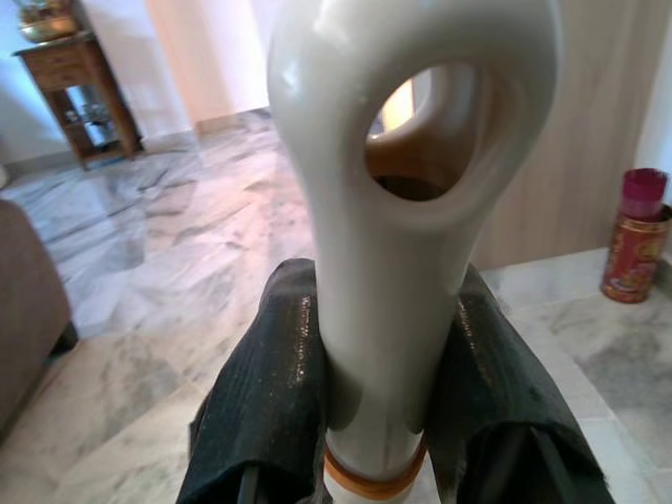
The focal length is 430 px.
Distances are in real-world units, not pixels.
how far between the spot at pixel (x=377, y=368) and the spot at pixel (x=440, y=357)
Looks like 1.2 centimeters.

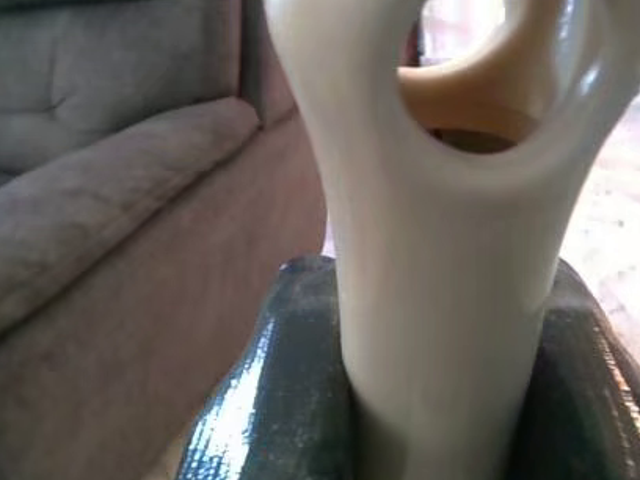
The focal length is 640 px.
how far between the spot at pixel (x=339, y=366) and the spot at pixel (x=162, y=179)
Looks like 88.9 centimeters.

